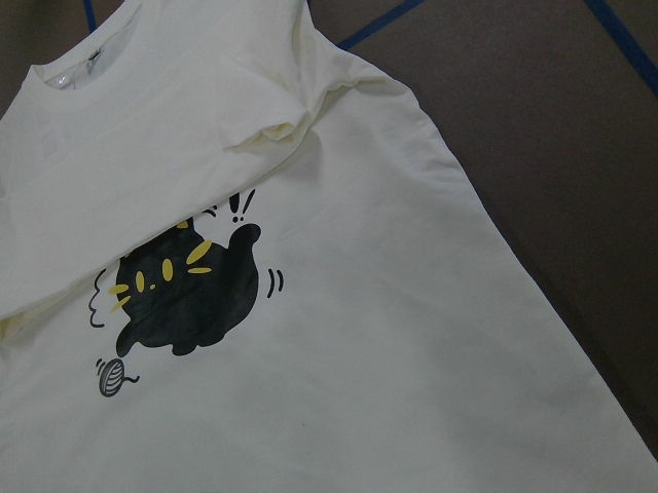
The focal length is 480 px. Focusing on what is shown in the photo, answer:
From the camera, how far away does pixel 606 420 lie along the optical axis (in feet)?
0.836

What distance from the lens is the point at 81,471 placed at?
38.9cm

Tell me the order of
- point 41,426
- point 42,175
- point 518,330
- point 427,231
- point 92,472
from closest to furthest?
point 518,330
point 427,231
point 92,472
point 41,426
point 42,175

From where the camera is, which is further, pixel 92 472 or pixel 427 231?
pixel 92 472

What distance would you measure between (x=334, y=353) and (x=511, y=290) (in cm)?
12.3

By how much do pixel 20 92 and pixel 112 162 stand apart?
19.7 centimetres

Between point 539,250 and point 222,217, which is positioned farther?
point 222,217

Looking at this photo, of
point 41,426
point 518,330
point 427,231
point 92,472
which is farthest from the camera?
point 41,426

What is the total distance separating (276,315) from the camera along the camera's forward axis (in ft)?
1.149

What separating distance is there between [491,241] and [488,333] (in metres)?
0.057

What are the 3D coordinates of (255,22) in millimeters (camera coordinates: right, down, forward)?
(-66, -198, 422)

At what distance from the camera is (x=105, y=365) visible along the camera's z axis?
0.407 metres

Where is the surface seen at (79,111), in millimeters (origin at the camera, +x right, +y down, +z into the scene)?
(-261, -139, 495)

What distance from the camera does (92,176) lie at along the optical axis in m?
0.462

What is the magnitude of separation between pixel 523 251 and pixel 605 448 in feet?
0.380

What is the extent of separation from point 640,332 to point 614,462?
0.071m

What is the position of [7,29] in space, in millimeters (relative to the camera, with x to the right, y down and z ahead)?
(-404, -270, 591)

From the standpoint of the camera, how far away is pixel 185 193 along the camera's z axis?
0.409 meters

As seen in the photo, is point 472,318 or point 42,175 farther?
point 42,175

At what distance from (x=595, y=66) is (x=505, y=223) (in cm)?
11.5

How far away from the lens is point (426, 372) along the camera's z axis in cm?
29.9

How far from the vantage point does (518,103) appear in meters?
0.315

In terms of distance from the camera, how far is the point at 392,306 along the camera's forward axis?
1.042 ft
